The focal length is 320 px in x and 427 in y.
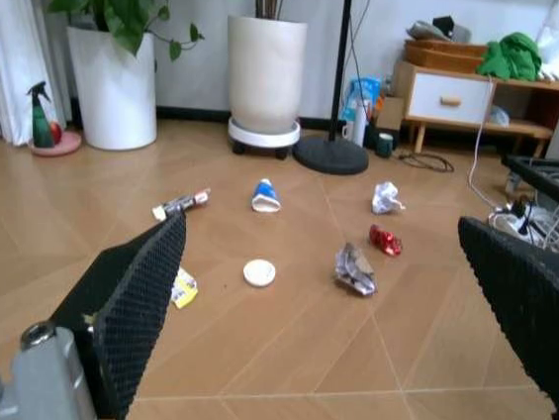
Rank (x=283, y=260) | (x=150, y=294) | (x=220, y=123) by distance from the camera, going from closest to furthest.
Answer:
(x=150, y=294)
(x=283, y=260)
(x=220, y=123)

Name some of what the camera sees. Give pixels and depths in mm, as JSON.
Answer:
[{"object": "lid", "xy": [259, 270], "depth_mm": 956}]

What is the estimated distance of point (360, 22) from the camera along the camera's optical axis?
1989mm

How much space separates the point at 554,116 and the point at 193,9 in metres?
2.315

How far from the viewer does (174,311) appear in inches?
32.43

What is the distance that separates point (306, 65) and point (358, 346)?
1579 millimetres

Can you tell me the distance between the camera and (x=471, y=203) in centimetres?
148.0

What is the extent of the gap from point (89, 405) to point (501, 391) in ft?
2.966

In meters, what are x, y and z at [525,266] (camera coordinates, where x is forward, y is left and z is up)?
(0.087, -0.070, -0.012)

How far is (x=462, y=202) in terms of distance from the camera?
4.869 feet

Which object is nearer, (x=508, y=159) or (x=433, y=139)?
(x=508, y=159)

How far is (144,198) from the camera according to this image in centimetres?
125.5

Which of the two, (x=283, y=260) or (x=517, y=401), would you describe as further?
(x=283, y=260)

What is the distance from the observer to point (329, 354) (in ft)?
2.499

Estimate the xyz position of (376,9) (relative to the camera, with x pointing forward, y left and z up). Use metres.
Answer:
(1.986, -0.610, 0.942)

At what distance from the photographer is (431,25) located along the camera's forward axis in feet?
6.017

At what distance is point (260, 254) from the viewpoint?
1.046 metres

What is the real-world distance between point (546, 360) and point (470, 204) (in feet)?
5.298
